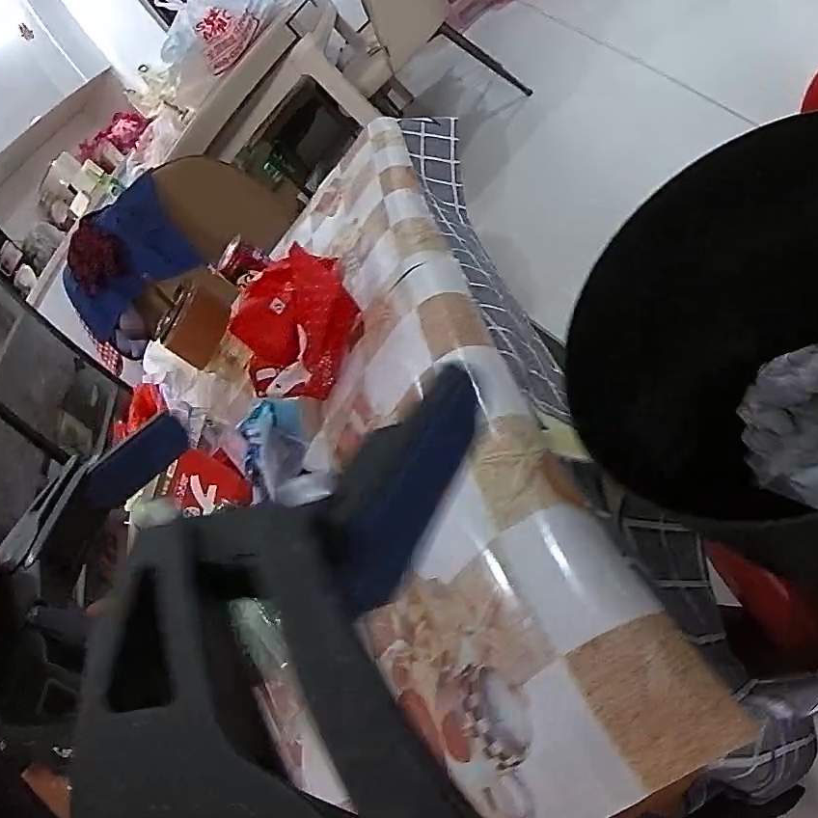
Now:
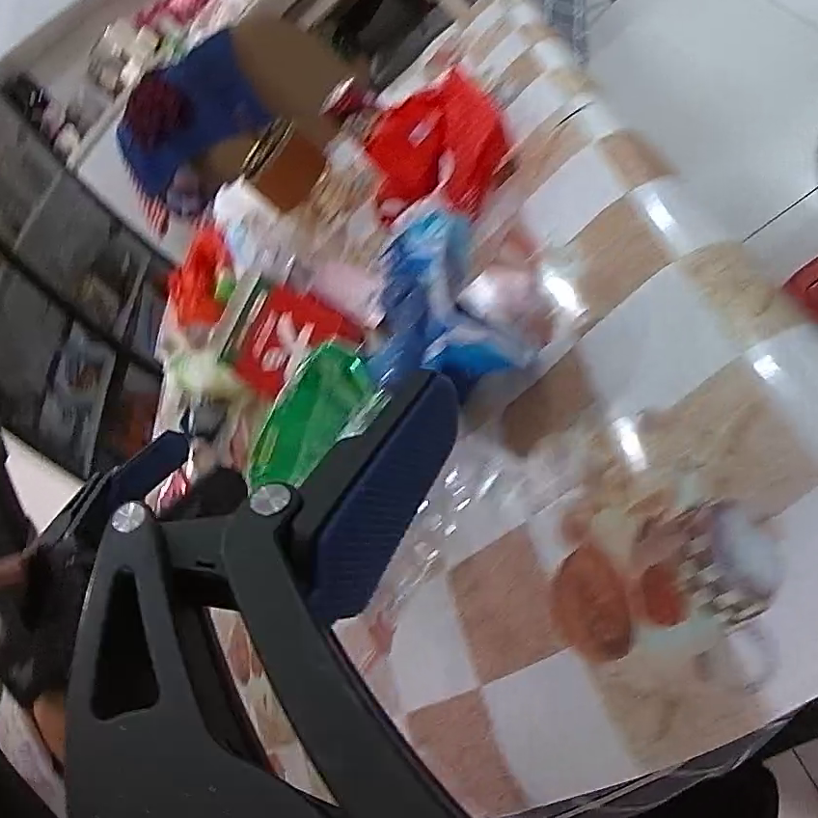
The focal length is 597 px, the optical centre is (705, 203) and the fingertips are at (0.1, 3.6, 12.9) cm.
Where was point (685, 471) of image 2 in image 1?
[462, 636]
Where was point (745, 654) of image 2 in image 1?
[513, 794]
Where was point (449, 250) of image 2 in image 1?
[278, 437]
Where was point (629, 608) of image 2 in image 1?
[440, 743]
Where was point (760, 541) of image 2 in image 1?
[514, 704]
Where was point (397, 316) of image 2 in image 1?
[255, 490]
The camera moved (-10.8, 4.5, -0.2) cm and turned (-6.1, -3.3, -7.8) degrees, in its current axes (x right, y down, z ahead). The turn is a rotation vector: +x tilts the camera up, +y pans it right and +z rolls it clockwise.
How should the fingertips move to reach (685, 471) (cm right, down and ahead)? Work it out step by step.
Same point in image 1: (462, 636)
Lens distortion: too large to triangulate
Depth ≈ 21.7 cm
Right of the camera ≈ -0.8 cm
Down from the camera ≈ 10.5 cm
From the fingertips = (right, down, depth) − fingertips = (-0.8, 10.5, 21.7) − (0.1, 3.6, 12.9) = (-0.9, 6.9, 8.8) cm
If I closed now, would that point be between the fingertips? no
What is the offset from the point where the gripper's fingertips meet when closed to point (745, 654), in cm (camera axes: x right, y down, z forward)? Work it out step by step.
Same point in image 1: (513, 794)
Lens distortion: too large to triangulate
Depth ≈ 16.2 cm
Right of the camera ≈ 1.4 cm
Down from the camera ≈ 15.6 cm
From the fingertips = (right, down, depth) − fingertips = (1.4, 15.6, 16.2) − (0.1, 3.6, 12.9) = (1.3, 12.0, 3.3) cm
If I closed now, would that point be between the fingertips? no
